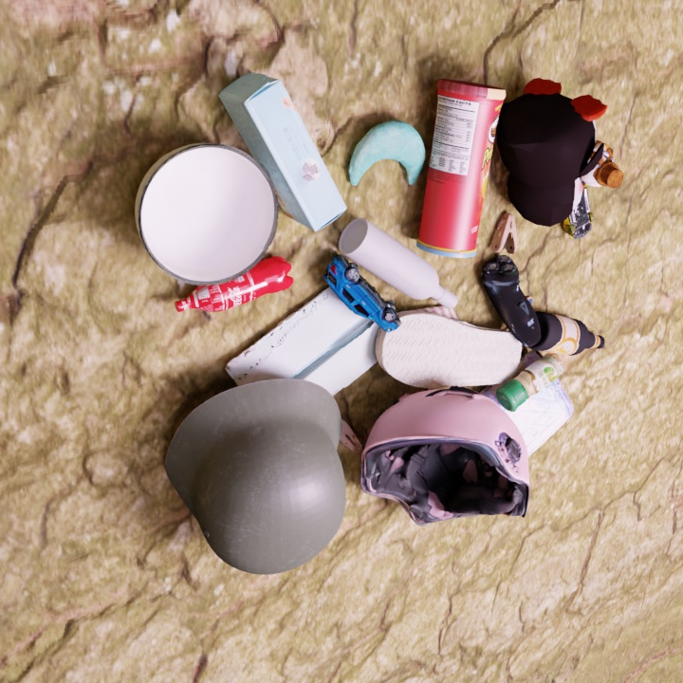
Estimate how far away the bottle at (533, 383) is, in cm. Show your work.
Edge pixels: (499, 403), (559, 359)
Actual span across the line of sight ≈ 11.2 cm
Apparent span = √((559 − 499)² + (403 − 359)²) = 74 px
Focal length ≈ 870 px
Distance = focal length × actual span ÷ apparent span = 870 × 11.2 ÷ 74 = 131.7 cm
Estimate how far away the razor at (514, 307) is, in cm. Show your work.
Edge pixels: (491, 258), (532, 348)
Actual span across the line of sight ≈ 14.2 cm
Apparent span = √((532 − 491)² + (348 − 258)²) = 99 px
Distance = focal length × actual span ÷ apparent span = 870 × 14.2 ÷ 99 = 124.8 cm
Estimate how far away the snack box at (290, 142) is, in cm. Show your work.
Edge pixels: (242, 75), (327, 226)
Actual span across the line of sight ≈ 19.4 cm
Apparent span = √((327 − 242)² + (226 − 75)²) = 173 px
Distance = focal length × actual span ÷ apparent span = 870 × 19.4 ÷ 173 = 97.6 cm
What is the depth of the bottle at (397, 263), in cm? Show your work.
Edge pixels: (343, 229), (457, 304)
Actual span across the line of sight ≈ 17.9 cm
Apparent span = √((457 − 343)² + (304 − 229)²) = 136 px
Distance = focal length × actual span ÷ apparent span = 870 × 17.9 ÷ 136 = 114.5 cm
